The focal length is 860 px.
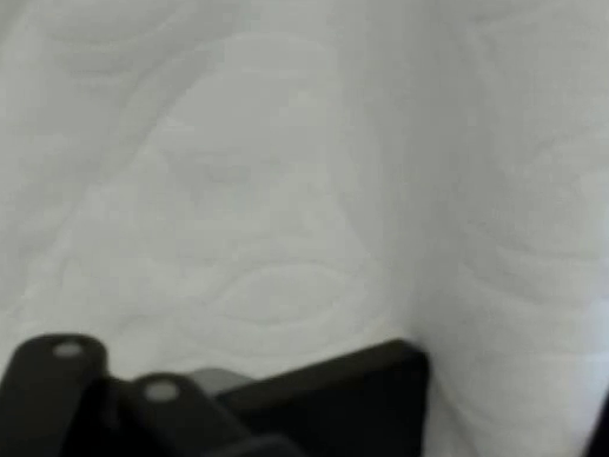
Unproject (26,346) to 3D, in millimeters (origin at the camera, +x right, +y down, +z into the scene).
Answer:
(-42, 18, 127)

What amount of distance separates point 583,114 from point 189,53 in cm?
7.0

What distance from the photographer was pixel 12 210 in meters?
0.159

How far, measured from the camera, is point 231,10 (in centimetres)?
16.0

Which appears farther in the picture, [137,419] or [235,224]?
[235,224]

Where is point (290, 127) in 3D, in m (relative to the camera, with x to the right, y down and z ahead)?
(-0.003, -0.019, 0.161)

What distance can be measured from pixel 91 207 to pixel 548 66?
0.278ft

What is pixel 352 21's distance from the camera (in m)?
0.159

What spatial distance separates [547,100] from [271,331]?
62 mm

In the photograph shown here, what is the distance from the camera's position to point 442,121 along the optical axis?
149mm

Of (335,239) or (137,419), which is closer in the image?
(137,419)

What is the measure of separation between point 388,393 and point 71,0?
0.089 meters

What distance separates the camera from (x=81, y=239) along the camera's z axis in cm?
16.2

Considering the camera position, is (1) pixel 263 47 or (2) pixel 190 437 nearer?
(2) pixel 190 437

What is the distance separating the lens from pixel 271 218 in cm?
16.1

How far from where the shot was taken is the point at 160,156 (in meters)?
0.161

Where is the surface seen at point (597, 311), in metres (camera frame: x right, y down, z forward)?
(0.045, 0.013, 0.139)

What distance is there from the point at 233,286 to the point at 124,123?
37 mm

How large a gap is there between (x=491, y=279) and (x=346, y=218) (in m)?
0.030

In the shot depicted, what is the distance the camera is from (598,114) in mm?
140

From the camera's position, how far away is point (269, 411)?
122 millimetres
